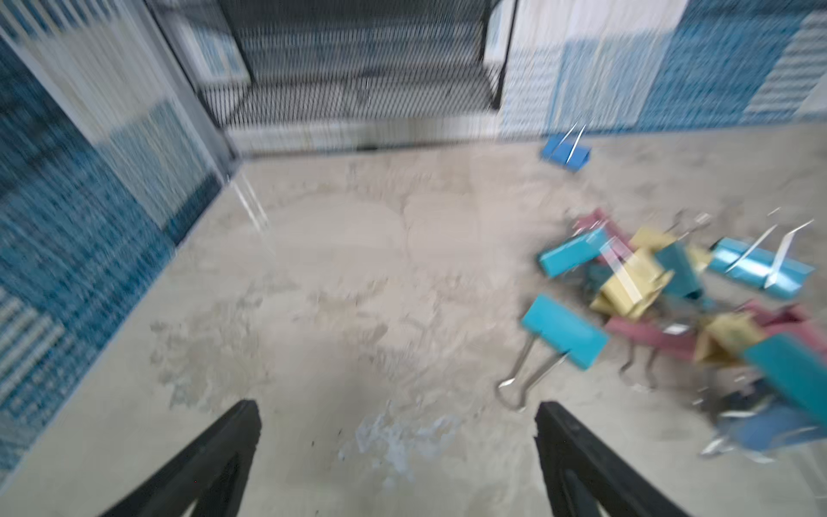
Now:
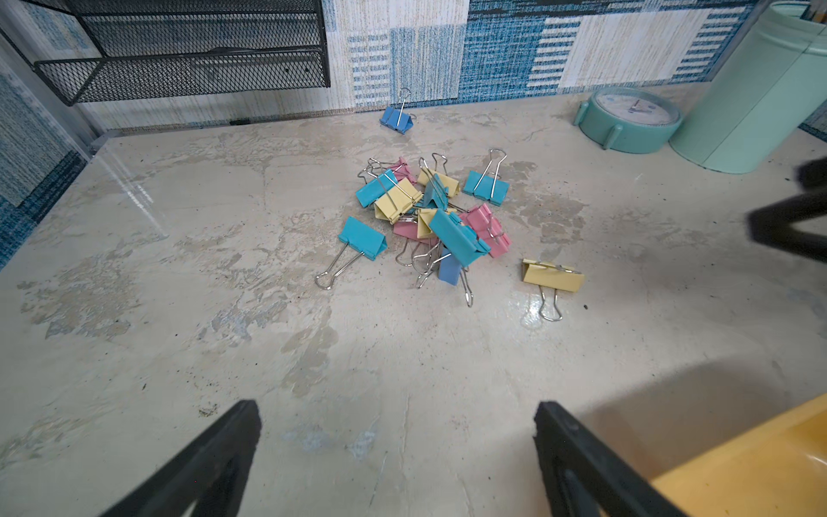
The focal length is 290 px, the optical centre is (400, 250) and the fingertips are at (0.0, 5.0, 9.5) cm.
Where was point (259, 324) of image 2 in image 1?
[424, 453]
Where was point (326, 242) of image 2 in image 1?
[501, 325]
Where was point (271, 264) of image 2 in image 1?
[428, 349]
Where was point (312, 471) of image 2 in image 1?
out of view
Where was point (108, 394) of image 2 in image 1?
out of view
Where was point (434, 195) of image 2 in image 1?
[695, 283]
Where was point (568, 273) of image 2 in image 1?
out of view
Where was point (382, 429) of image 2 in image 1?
out of view
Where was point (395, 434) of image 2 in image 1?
out of view
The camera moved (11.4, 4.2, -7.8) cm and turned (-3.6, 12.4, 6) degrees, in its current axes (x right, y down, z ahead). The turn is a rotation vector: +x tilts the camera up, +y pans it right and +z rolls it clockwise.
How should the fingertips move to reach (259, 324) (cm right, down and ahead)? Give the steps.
In image 1: (424, 453)
Lens distortion: small
With the camera's turn undone = (424, 453) rotated by (3.6, -12.4, -6) degrees = (381, 426)
Parallax in x = 381 - 259 = 122 px
Pixels from centre = 381 - 400 = -19 px
Depth = (focal length · move right - pixels from centre · move ahead) / parallax = (290 · 11.4 - (-19) · (-7.8)) / 122 = (3306 - 148.2) / 122 = 3157.8 / 122 = 25.9 cm
Right of the camera ≈ -12.5 cm
Down from the camera ≈ 6.2 cm
Offset = (right, down, depth) - fingertips = (-12.5, 6.2, 25.9) - (0.0, 5.0, 9.5) = (-12.5, 1.2, 16.4) cm
Is that point where the fingertips would close? no
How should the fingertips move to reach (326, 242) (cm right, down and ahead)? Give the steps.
In image 1: (501, 325)
Lens distortion: small
With the camera's turn undone = (501, 325) rotated by (3.6, -12.4, -6) degrees = (440, 295)
Parallax in x = 440 - 326 = 114 px
Pixels from centre = 440 - 400 = 40 px
Depth = (focal length · move right - pixels from centre · move ahead) / parallax = (290 · 11.4 - 40 · (-7.8)) / 114 = (3306 - (-312)) / 114 = 3618 / 114 = 31.7 cm
Right of the camera = (x - centre x) · depth / focal length = (326 - 400) · 31.7 / 290 = -8.1 cm
Down from the camera = (y - centre y) · depth / focal length = (242 - 250) · 31.7 / 290 = -0.9 cm
Offset = (right, down, depth) - fingertips = (-8.1, -0.9, 31.7) - (0.0, 5.0, 9.5) = (-8.1, -5.9, 22.2) cm
Is that point where the fingertips would close? no
